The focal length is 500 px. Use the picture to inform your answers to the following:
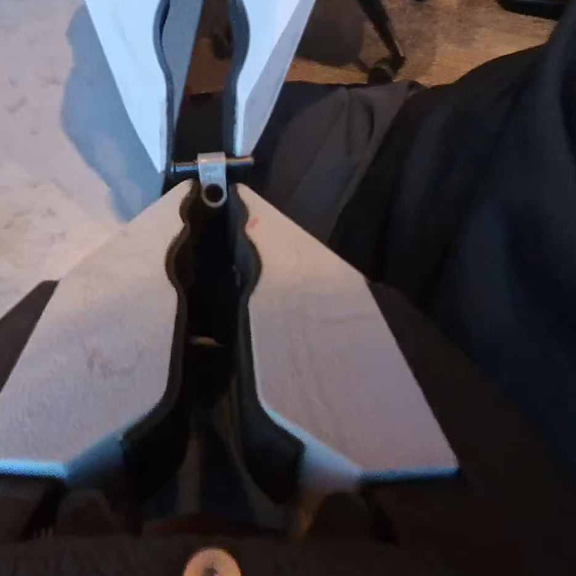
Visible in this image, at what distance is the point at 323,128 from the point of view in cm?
30.9

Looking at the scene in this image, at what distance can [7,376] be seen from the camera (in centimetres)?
7.2

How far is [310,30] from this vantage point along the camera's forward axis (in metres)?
1.203

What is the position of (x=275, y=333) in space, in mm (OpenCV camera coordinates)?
(-3, 7, 86)

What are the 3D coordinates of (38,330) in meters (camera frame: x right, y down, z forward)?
(-0.043, 0.007, 0.080)

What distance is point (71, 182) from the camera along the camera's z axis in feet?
0.534

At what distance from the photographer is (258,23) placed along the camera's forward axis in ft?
0.415

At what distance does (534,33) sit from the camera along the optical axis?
138.2cm

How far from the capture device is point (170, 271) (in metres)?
0.097

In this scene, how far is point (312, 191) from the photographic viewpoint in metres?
0.293

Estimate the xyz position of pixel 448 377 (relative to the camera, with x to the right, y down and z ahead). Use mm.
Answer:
(24, 13, 83)

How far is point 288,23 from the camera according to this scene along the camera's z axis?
0.128m
